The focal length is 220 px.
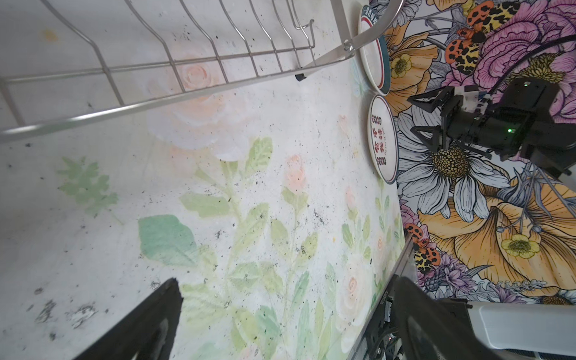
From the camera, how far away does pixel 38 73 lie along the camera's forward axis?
0.119m

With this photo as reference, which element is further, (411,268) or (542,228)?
(411,268)

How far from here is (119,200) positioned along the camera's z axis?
0.475 ft

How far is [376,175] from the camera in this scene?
1.698ft

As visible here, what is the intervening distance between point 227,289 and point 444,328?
0.171m

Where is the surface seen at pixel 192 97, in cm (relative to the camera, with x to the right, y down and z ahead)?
(-8.2, -6.6, 18.5)

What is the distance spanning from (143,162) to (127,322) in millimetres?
115

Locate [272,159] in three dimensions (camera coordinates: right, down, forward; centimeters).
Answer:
(-1.8, -2.4, 25.5)

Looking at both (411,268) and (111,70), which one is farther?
(411,268)

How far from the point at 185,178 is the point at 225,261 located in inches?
3.06

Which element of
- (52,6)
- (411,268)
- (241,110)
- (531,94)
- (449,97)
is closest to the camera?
(52,6)

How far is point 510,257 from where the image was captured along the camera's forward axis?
0.579 meters

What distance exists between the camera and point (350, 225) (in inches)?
15.52

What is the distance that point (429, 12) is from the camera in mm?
580

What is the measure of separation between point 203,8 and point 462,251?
0.815 meters

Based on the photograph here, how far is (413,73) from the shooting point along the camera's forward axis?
633 mm

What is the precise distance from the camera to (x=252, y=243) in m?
0.225

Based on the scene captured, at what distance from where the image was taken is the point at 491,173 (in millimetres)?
567

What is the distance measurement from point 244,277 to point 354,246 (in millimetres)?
247

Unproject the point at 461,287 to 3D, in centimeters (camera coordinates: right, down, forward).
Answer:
(51.9, 29.9, 66.5)

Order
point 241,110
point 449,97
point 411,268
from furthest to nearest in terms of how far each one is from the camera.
point 411,268
point 449,97
point 241,110

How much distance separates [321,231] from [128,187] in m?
0.241

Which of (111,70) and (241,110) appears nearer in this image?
(111,70)
